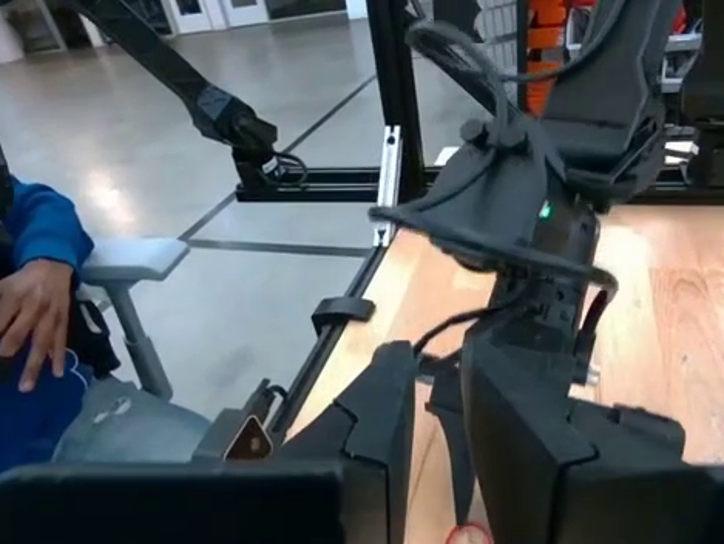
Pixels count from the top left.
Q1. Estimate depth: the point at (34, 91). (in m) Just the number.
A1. 5.187

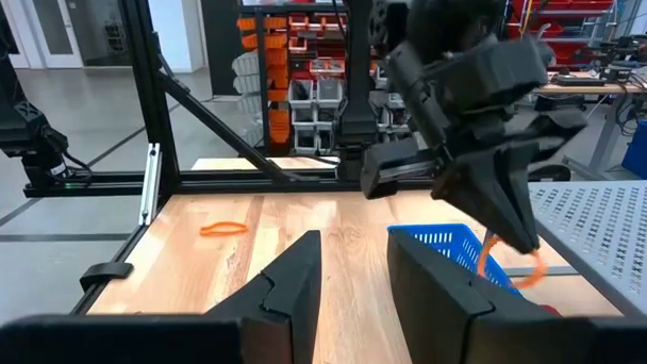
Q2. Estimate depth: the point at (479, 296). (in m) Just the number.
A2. 0.064

